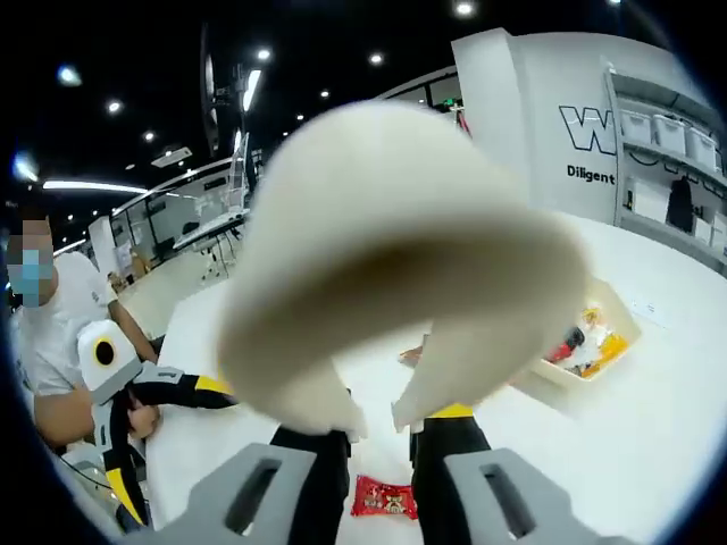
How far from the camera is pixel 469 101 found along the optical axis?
184.5cm

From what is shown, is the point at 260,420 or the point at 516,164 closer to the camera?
the point at 260,420

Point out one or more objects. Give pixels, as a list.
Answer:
- shallow cream tray (584, 348)
- white bench (659, 454)
- small red food packet (384, 497)

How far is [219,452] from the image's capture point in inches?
5.43

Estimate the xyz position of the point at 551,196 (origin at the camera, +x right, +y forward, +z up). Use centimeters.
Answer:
(179.2, 184.8, 88.9)

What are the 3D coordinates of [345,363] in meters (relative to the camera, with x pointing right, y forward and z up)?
(-0.030, 0.234, -0.082)

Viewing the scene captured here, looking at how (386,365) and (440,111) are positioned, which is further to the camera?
(440,111)

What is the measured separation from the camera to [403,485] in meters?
0.115

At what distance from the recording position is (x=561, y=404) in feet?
0.449

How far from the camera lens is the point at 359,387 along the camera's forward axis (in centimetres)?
20.4

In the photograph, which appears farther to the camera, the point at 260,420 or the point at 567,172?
the point at 567,172

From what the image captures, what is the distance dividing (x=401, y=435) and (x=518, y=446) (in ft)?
0.298

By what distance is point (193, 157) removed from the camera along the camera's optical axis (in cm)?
365.7

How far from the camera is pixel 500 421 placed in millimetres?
146

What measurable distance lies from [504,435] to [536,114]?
2.732m

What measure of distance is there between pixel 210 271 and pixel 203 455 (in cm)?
383.7

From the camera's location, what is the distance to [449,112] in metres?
2.692

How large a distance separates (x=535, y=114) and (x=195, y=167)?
246.53 inches
